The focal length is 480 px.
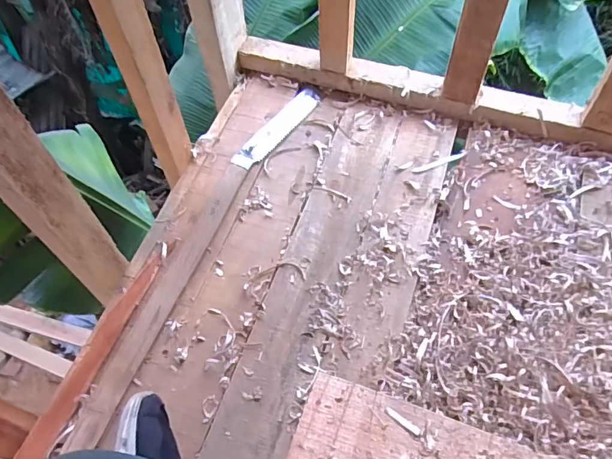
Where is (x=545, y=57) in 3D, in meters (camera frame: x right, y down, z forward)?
(0.737, -0.529, 1.474)

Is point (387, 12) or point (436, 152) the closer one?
point (436, 152)

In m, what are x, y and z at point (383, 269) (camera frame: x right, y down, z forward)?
(0.101, 0.052, 0.621)

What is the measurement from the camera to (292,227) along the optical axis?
26.23 inches

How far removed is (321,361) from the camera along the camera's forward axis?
56.7 centimetres

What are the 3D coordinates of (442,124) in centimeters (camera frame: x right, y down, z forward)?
(21.3, -16.3, 74.8)

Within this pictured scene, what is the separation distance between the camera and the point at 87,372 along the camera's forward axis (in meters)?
0.561

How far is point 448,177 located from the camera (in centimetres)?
69.8

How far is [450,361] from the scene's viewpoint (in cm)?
54.8

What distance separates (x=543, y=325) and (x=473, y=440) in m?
0.266

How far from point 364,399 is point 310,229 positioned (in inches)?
12.62

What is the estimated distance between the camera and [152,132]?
2.095 feet

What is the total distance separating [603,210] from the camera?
0.651 metres

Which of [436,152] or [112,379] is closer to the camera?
[112,379]

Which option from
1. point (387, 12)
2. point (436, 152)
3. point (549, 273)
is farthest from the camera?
point (387, 12)

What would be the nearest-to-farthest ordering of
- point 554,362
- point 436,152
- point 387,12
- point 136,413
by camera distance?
point 136,413
point 554,362
point 436,152
point 387,12

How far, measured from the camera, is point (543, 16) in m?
1.480

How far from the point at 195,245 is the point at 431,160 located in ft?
1.195

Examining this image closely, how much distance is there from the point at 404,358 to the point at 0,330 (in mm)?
1700

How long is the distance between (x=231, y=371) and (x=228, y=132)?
1.218 ft

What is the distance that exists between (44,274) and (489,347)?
923mm

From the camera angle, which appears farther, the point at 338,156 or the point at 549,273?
the point at 338,156

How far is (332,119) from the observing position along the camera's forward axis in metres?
0.760
